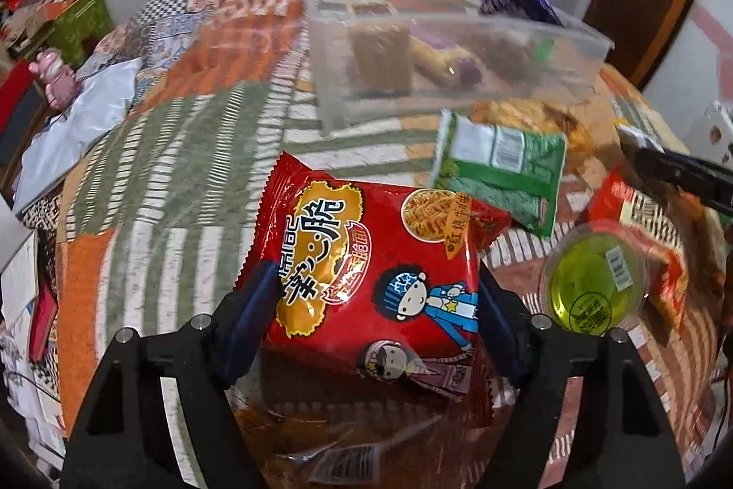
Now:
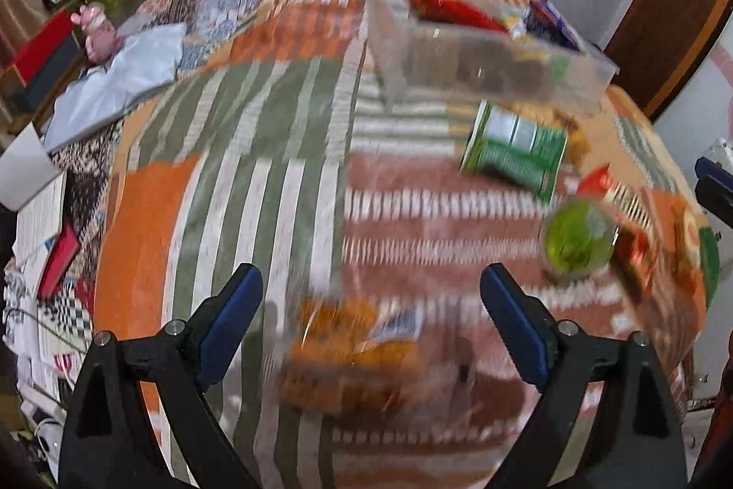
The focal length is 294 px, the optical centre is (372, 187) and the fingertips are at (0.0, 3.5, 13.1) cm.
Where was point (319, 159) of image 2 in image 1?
[239, 217]
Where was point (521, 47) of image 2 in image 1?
[492, 30]
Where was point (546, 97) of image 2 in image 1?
[531, 89]
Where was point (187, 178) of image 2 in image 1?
[105, 253]
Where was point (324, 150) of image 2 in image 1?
[246, 203]
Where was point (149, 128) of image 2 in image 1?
[83, 188]
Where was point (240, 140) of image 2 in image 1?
[151, 203]
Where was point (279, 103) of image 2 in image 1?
[197, 146]
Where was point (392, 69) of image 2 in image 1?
[326, 81]
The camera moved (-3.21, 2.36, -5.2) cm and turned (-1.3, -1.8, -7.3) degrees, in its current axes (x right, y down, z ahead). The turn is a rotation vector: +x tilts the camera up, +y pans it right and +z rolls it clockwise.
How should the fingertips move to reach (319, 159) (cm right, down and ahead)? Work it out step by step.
Same point in image 1: (239, 217)
Lens distortion: too large to triangulate
Depth by eye ≈ 20.2 cm
Right of the camera ≈ -3.8 cm
Down from the camera ≈ -1.9 cm
Offset = (right, down, depth) − fingertips = (-3.8, -1.9, 20.2) − (0.0, 3.5, 13.1) = (-3.8, -5.4, 7.1) cm
Would closing now pinch that exact spot? no
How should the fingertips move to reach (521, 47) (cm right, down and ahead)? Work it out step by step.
Same point in image 1: (492, 30)
Lens distortion: too large to triangulate
Depth by eye ≈ 19.8 cm
Right of the camera ≈ 12.1 cm
Down from the camera ≈ -11.4 cm
Offset = (right, down, depth) − fingertips = (12.1, -11.4, 19.8) − (0.0, 3.5, 13.1) = (12.1, -14.9, 6.7) cm
Would closing now pinch that exact spot? no
